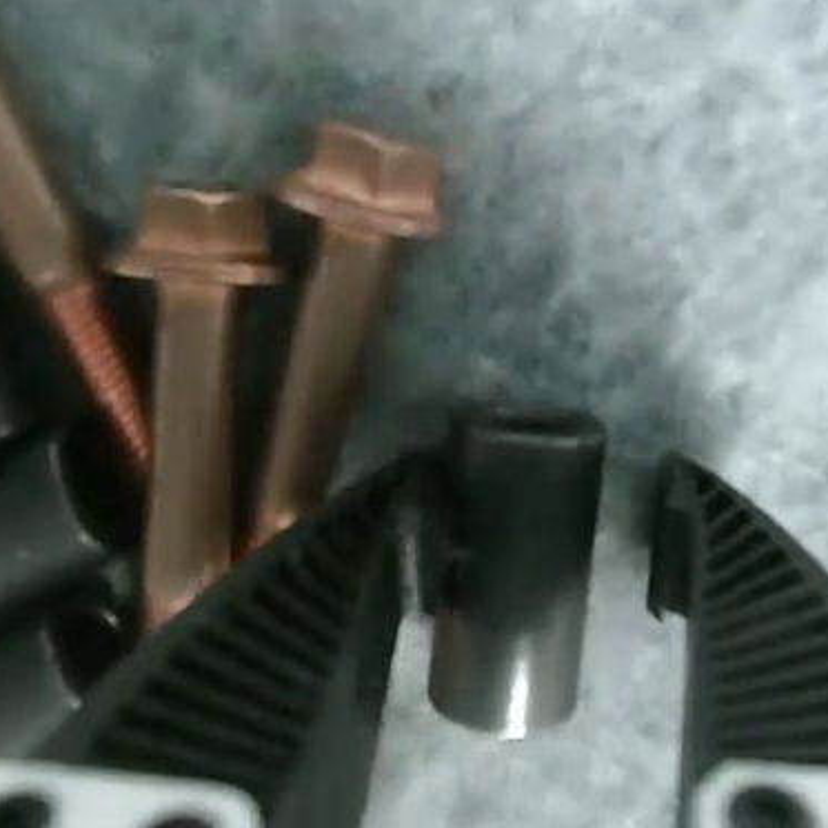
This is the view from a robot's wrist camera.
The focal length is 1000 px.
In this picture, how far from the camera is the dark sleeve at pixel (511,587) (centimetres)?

approximately 10.8 centimetres

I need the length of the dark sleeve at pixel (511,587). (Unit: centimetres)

approximately 3.5 centimetres

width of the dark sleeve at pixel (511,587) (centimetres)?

approximately 1.5 centimetres

